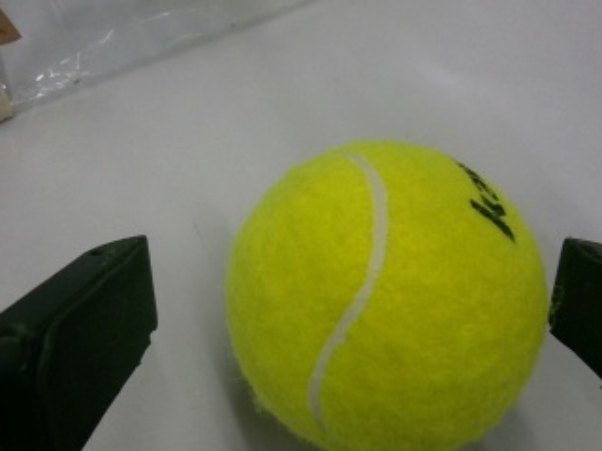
Q: How far does the camera sit from the tennis ball at (x=386, y=292), in metres?
A: From where the picture was taken, the tennis ball at (x=386, y=292) is about 0.058 m away.
Q: The spot at (x=582, y=305) — depth, in metres?
A: The picture puts the spot at (x=582, y=305) at a depth of 0.077 m.
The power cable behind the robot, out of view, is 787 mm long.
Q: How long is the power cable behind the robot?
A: 787 mm
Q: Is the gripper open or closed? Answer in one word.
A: Open
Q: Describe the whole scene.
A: A fuzzy tennis ball with a curved seam and some dark printing sits on a plain, pale surface. Dark gripper fingers show at the left and right edges, on either side of the ball. Part of a clear plastic bag or sheet is visible at the top left.
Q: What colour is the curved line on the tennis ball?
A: The curved line is white.
